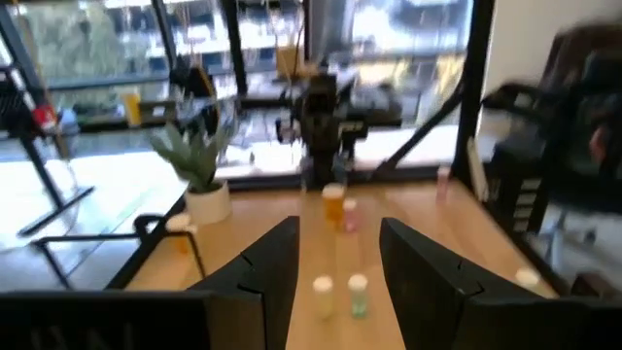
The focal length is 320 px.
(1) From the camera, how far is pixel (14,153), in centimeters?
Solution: Depth: 315.3 centimeters.
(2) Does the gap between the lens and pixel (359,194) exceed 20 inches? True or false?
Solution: true
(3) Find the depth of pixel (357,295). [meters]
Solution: 0.447 meters or so.
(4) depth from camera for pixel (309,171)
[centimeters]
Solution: The depth is 86.3 centimeters.
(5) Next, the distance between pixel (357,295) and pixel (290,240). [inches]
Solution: 15.6 inches or so.
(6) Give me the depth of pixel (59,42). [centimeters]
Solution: It's about 274.9 centimeters away.
